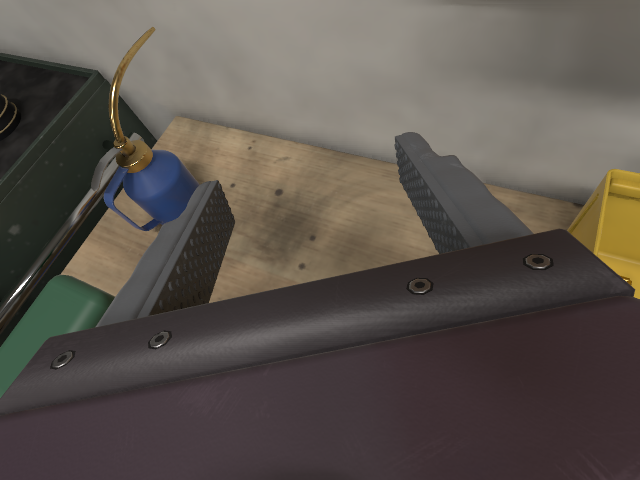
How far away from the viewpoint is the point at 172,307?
0.11 meters

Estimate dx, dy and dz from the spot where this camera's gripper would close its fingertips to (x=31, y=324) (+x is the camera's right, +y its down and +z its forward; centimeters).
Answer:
(-15.1, 7.4, 2.2)

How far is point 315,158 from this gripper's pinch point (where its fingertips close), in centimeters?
35.8

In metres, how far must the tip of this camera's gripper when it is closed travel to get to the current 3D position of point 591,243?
0.24

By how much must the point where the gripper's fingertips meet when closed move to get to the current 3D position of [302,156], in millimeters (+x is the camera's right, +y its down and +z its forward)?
(-20, -89, 354)

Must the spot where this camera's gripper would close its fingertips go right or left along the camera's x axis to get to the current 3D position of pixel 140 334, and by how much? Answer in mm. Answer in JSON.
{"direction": "left", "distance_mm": 32}

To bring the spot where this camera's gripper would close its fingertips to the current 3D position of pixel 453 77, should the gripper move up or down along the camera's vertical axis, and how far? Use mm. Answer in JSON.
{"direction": "up", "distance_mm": 123}

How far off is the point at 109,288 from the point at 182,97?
0.976 feet

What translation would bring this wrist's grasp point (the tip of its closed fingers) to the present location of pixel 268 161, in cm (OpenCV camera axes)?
(-6.9, -8.4, 36.2)

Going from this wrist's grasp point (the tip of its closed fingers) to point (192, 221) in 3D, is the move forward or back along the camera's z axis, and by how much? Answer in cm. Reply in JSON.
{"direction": "back", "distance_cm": 3.7}

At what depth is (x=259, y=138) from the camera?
1.867 ft

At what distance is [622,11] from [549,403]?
1.071ft

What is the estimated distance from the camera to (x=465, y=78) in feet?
1.15

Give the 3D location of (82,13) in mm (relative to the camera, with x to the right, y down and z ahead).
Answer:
(-311, -296, 500)

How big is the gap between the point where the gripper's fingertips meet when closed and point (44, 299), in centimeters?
16.2

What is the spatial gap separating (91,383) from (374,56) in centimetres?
37.7

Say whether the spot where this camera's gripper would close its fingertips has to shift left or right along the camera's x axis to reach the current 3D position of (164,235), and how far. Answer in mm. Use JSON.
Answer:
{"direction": "left", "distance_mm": 53}

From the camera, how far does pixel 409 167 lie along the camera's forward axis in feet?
0.48

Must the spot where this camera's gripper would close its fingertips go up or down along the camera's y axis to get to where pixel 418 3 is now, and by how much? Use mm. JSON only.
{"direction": "up", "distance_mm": 163}

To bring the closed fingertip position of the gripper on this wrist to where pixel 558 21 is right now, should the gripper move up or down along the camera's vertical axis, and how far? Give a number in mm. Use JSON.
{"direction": "up", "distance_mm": 131}
